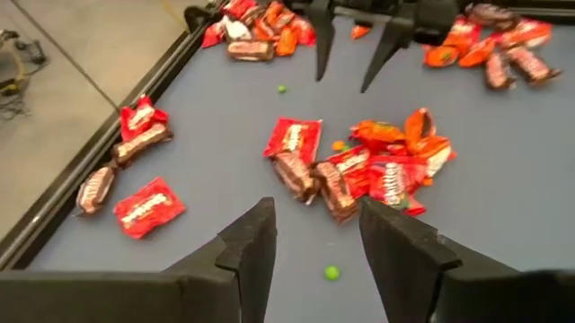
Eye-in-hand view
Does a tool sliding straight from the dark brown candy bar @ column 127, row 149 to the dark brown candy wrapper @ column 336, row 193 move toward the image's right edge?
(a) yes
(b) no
a
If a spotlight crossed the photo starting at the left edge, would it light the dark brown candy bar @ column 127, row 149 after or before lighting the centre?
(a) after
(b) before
b
